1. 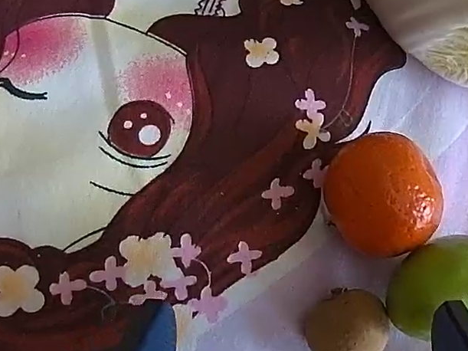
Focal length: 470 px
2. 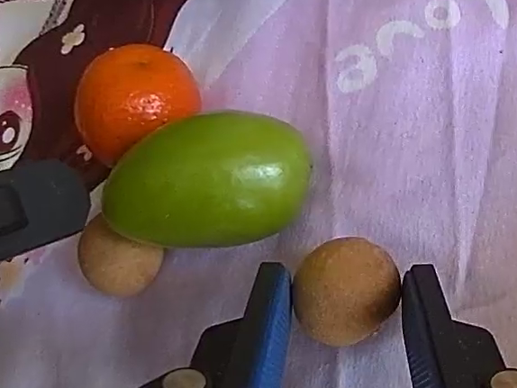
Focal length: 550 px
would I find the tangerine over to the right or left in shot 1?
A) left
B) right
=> B
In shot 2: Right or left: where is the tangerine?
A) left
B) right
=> A
